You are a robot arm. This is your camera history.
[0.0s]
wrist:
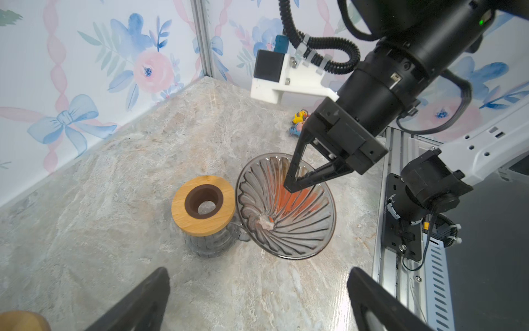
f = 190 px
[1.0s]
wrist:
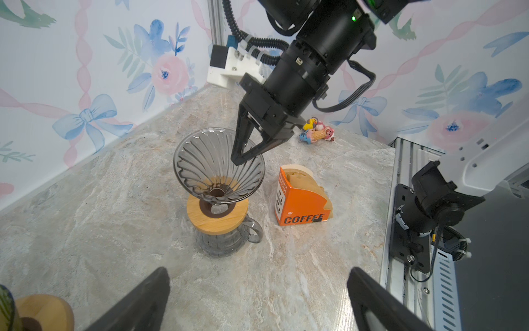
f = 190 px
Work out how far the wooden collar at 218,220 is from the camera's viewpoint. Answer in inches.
11.3

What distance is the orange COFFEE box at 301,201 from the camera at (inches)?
13.9

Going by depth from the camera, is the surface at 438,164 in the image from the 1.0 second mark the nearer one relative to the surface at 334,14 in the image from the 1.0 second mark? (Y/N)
N

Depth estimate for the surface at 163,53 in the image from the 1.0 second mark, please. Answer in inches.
23.3

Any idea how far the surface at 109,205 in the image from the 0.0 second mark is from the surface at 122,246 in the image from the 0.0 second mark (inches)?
4.1

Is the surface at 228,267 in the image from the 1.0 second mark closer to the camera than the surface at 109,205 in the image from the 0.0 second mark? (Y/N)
Y

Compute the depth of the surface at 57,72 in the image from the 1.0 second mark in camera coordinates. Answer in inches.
15.8

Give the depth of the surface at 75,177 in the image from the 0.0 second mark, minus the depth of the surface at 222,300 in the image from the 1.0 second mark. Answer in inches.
4.8

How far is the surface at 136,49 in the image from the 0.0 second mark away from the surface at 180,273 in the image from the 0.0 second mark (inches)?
23.2

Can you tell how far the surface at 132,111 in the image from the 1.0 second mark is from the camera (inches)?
22.4

